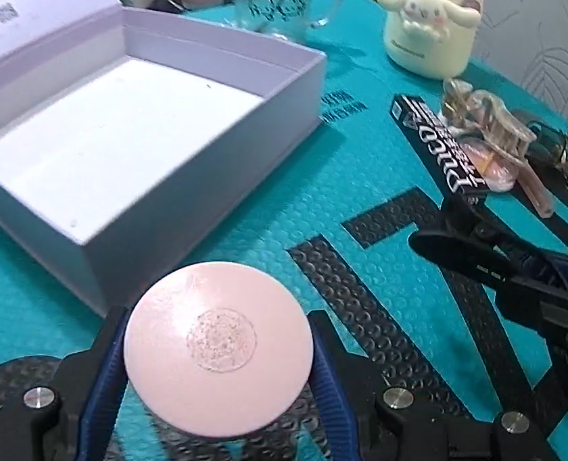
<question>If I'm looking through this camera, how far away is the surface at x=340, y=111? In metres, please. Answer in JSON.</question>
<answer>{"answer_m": 0.333}</answer>
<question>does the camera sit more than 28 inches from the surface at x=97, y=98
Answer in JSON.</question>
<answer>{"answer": false}</answer>
